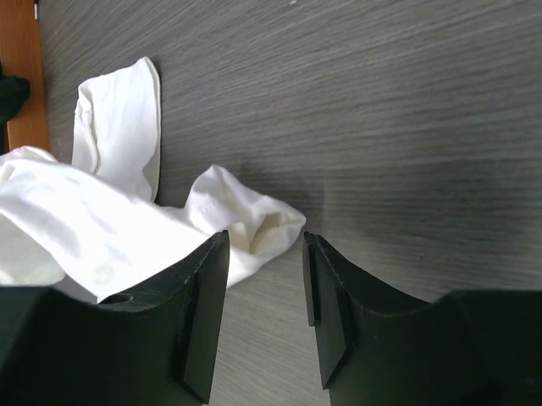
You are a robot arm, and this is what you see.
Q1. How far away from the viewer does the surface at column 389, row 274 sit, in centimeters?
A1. Approximately 14.9 cm.

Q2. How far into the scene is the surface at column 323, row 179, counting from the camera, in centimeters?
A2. 16.8 cm or so.

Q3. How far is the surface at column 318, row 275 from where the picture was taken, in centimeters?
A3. Looks like 11.1 cm.

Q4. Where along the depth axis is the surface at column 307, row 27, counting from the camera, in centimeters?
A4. The depth is 16.4 cm.

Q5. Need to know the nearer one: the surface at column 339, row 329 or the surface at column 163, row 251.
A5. The surface at column 339, row 329 is closer to the camera.

